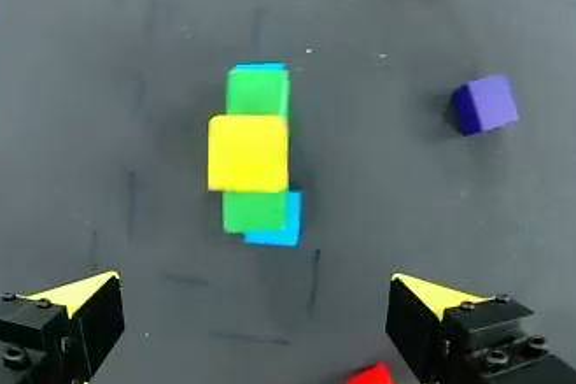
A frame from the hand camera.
<question>Horizontally, relative to the purple cube seen at (484, 102), is the green cube seen at (249, 211) left or right in the picture?</question>
<answer>left</answer>
<question>From the yellow cube seen at (245, 144) to the purple cube seen at (484, 102): what is the 3D move in camera-relative left/right, up/down and forward/back? In m, please. Use signs: + is right and up and forward.</question>
<answer>(0.140, 0.025, 0.036)</answer>
<question>Is the yellow cube seen at (245, 144) too wide to fit in a gripper that opens to 0.017 m? (Y/N)</question>
<answer>Y</answer>
<question>To reach the yellow cube seen at (245, 144) in this image, which way should the green cube seen at (249, 211) go vertically?</question>
<answer>up</answer>
